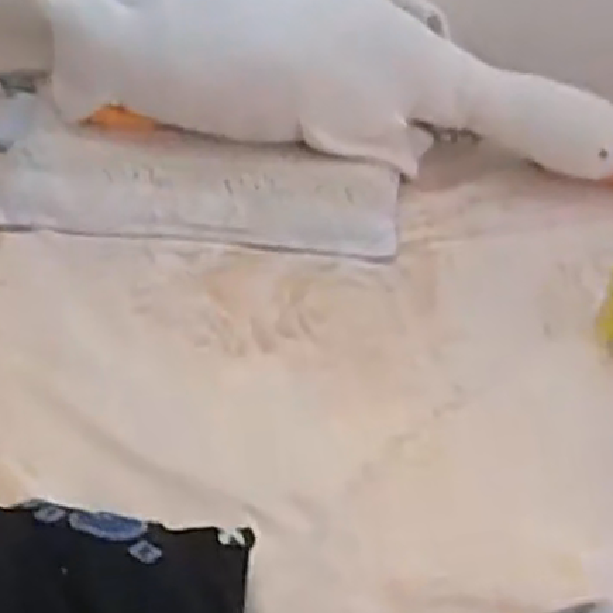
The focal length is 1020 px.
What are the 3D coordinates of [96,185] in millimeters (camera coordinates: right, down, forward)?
(-348, -199, 1690)

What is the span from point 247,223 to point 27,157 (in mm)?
401

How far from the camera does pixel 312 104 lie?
1.742 m

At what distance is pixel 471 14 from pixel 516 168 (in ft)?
1.149

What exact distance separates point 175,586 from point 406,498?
0.347 metres

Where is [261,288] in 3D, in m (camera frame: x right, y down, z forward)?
(-0.071, -0.027, 1.596)

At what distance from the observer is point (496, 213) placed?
1787mm

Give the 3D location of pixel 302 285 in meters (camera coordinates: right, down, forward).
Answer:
(-0.007, -0.032, 1.595)

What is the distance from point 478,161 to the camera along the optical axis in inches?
72.60

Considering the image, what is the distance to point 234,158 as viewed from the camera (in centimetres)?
173.2

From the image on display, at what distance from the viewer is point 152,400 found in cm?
140.2

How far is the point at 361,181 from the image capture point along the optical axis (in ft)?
5.599

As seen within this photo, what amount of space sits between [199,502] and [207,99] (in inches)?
29.80

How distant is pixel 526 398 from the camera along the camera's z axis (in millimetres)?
1432

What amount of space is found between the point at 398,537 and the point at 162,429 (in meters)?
0.347

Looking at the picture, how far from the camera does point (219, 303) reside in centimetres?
157.0

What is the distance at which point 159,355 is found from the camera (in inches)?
57.90

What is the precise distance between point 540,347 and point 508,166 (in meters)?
0.467
